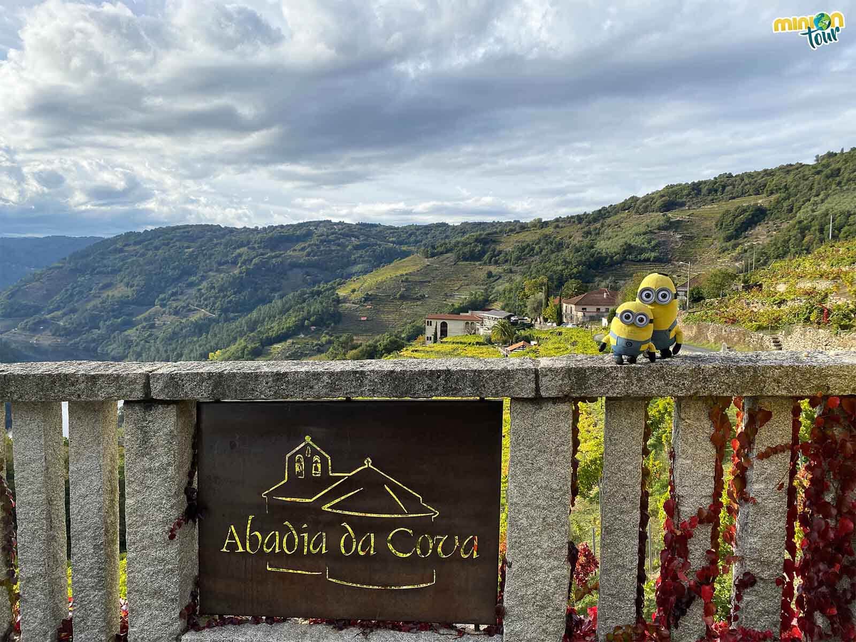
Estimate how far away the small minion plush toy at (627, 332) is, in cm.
266.8
